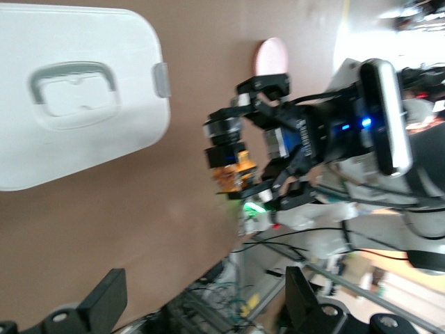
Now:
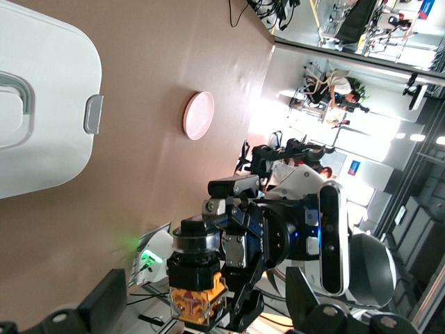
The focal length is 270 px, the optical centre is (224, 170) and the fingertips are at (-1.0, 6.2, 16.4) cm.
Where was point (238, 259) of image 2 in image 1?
[276, 150]
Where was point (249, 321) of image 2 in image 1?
[294, 202]
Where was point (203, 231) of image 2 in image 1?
[223, 116]
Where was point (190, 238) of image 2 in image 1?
[215, 122]
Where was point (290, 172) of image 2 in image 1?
[339, 70]
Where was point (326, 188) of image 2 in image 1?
[366, 67]
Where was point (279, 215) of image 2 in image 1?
[322, 110]
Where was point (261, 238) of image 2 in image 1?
[300, 132]
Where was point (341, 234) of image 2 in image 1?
[388, 111]
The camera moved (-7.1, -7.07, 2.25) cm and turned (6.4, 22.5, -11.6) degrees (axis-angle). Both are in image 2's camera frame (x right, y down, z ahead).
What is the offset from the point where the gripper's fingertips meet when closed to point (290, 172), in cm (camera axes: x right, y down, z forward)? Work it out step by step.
In image 1: (339, 70)
Lens distortion: small
With the camera's turn undone = (339, 70) rotated by (-6.4, -22.5, 11.6) degrees = (238, 122)
Disparity in x = 238 - 290 = -52 px
Pixels from centre = 238 - 224 = 14 px
Depth = (focal length * move right - pixels from centre * move ahead) / disparity = (270 * (-7.1) - 14 * 2.25) / (-52) = (-1917 - 31.5) / (-52) = -1948.5 / (-52) = 37.5 cm
Right of the camera = (x - centre x) * depth / focal length = (290 - 224) * 37.5 / 270 = 9.2 cm
Down from the camera = (y - centre y) * depth / focal length = (172 - 170) * 37.5 / 270 = 0.3 cm
Offset = (right, down, depth) - fingertips = (9.2, 0.3, 37.5) - (-1.0, 6.2, 16.4) = (10.2, -5.9, 21.1) cm
Would closing now pinch that exact spot? no
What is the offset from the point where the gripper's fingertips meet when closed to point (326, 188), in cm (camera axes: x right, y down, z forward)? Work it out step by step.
In image 1: (366, 67)
Lens distortion: small
With the camera's turn undone = (366, 67) rotated by (-6.4, -22.5, 11.6) degrees = (259, 126)
Disparity in x = 259 - 326 = -67 px
Pixels from centre = 259 - 224 = 35 px
Depth = (focal length * move right - pixels from centre * move ahead) / disparity = (270 * (-7.1) - 35 * 2.25) / (-67) = (-1917 - 78.75) / (-67) = -1995.75 / (-67) = 29.8 cm
Right of the camera = (x - centre x) * depth / focal length = (326 - 224) * 29.8 / 270 = 11.3 cm
Down from the camera = (y - centre y) * depth / focal length = (188 - 170) * 29.8 / 270 = 2.0 cm
Offset = (right, down, depth) - fingertips = (11.3, 2.0, 29.8) - (-1.0, 6.2, 16.4) = (12.3, -4.2, 13.4) cm
Would closing now pinch that exact spot? no
